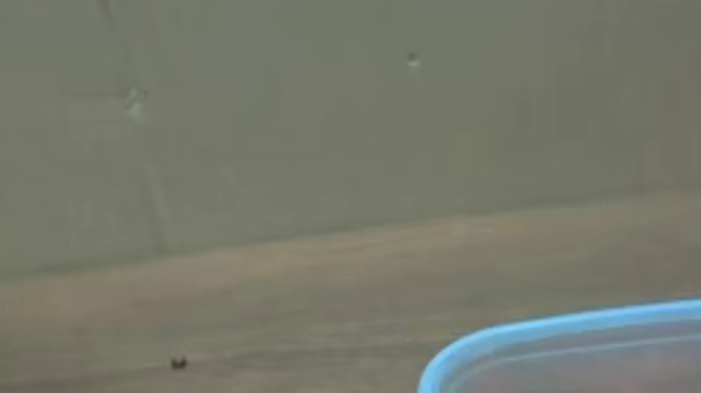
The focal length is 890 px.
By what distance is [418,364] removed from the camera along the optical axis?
46.2 cm

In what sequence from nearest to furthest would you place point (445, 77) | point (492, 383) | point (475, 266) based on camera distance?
1. point (492, 383)
2. point (475, 266)
3. point (445, 77)

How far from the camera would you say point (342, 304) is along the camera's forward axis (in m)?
0.53

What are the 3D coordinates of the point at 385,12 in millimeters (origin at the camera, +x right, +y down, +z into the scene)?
(20, -117, 585)

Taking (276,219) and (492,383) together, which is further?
(276,219)

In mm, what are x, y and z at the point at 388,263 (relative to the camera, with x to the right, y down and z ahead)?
(23, 44, 578)

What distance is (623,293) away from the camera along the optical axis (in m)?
0.50

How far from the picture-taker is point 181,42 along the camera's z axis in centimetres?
59.2

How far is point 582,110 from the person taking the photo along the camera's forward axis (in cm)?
60.7

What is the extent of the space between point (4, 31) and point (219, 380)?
294 millimetres

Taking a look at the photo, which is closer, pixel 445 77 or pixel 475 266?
pixel 475 266

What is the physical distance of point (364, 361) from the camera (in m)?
0.47

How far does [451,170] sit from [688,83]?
155 mm

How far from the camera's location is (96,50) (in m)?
0.59

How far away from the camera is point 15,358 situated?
0.53 meters

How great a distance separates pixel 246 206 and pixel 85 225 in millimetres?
122

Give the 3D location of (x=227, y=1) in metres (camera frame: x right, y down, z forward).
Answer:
(-0.082, -0.126, 0.583)

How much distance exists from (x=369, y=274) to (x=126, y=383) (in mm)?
171

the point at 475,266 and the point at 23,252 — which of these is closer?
the point at 475,266

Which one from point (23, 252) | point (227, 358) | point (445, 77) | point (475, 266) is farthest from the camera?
point (23, 252)

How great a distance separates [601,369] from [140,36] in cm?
38.1

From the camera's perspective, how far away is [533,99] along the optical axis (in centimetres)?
60.5

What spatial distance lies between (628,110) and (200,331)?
31.0 cm
